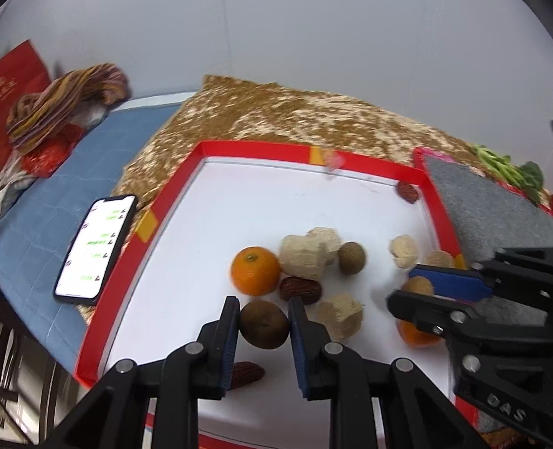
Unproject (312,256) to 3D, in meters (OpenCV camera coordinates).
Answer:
(0.019, 0.017, 0.125)

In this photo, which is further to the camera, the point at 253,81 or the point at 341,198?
the point at 253,81

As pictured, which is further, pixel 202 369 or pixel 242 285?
pixel 242 285

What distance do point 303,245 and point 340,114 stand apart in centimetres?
25.0

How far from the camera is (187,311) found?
0.447 feet

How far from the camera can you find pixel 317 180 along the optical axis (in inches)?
8.56

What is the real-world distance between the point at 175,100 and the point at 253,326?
407mm

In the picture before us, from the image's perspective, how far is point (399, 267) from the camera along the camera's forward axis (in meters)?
0.156

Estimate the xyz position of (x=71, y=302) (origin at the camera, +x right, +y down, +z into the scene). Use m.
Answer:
(-0.166, 0.060, 0.131)

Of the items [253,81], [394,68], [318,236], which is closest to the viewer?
[318,236]

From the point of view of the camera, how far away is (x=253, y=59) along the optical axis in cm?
32.8

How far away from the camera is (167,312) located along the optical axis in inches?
5.29

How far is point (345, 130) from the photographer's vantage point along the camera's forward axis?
0.274 meters

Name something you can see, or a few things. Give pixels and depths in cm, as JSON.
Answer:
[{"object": "beige chunk", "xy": [303, 255], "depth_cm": 12.6}, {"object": "date", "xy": [301, 290], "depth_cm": 12.9}, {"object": "lit phone", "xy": [95, 248], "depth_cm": 16.7}, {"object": "red-rimmed white tray", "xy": [174, 198], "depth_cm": 19.3}, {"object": "brown round fruit", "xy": [264, 324], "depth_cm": 9.6}]

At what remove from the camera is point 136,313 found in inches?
5.19

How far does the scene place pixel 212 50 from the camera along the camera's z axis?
0.322 metres

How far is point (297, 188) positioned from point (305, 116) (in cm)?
14.0

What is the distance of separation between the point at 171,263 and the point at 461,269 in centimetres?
21.3
